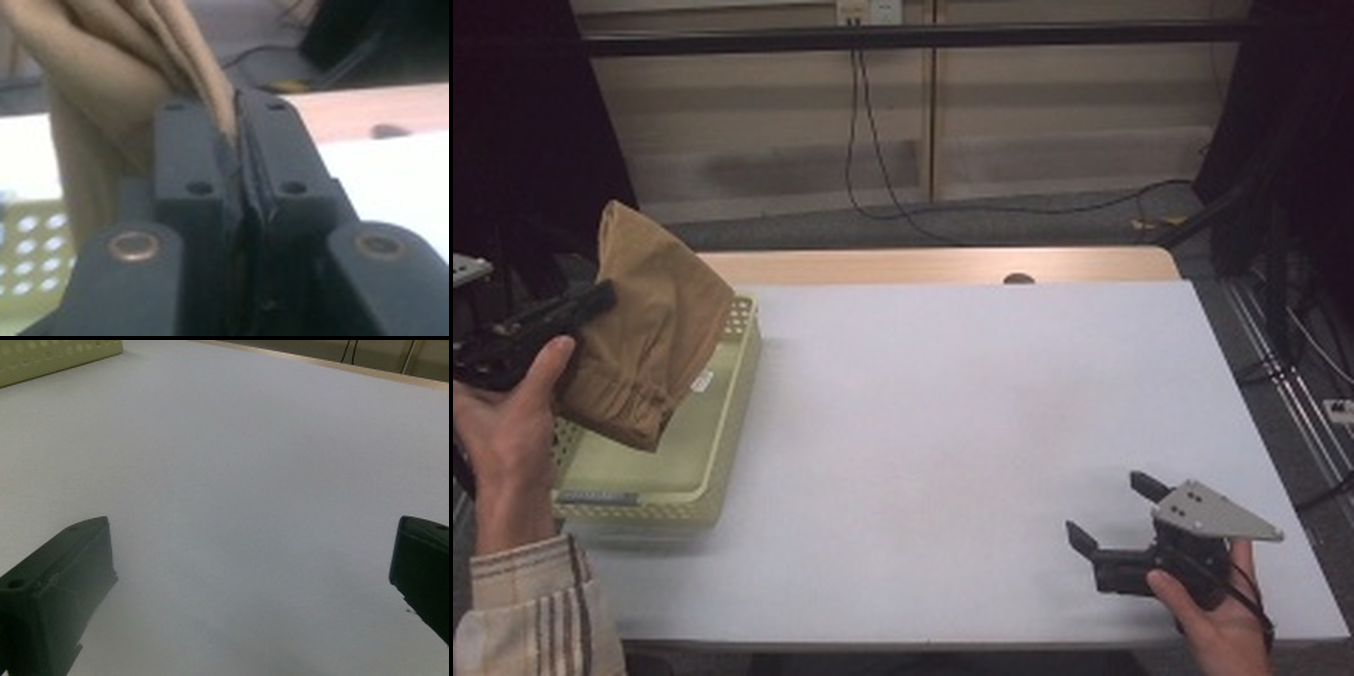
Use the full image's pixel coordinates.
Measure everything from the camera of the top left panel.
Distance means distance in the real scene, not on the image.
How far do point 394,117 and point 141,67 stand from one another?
61.2 cm

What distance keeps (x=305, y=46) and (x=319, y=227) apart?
6.266 ft

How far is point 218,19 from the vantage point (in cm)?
222.9

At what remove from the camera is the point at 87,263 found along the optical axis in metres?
0.069

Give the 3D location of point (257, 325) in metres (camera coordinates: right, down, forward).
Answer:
(0.004, 0.020, 0.085)

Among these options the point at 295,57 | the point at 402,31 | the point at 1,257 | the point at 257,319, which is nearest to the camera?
the point at 257,319

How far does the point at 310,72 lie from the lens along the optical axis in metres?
2.018

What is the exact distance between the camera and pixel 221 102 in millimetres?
107

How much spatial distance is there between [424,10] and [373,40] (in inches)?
5.90

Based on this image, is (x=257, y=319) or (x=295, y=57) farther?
(x=295, y=57)

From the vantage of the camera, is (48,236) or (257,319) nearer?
(257,319)

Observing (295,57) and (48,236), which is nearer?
(48,236)

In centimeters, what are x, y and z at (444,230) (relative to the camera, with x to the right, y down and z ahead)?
(17.1, 4.7, 53.5)

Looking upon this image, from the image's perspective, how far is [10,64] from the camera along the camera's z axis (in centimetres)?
163.1

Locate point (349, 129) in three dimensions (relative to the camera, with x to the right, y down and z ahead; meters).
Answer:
(0.123, -0.040, 0.659)

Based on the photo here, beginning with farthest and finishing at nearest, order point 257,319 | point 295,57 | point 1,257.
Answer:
point 295,57, point 1,257, point 257,319

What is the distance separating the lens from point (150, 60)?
11.9 cm

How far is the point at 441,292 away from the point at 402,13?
1.688 meters

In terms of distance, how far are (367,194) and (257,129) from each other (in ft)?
1.509

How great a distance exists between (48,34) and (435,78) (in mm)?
1678

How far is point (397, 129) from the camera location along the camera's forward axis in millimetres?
684

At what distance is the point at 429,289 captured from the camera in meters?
0.067

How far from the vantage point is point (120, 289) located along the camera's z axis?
6.6cm
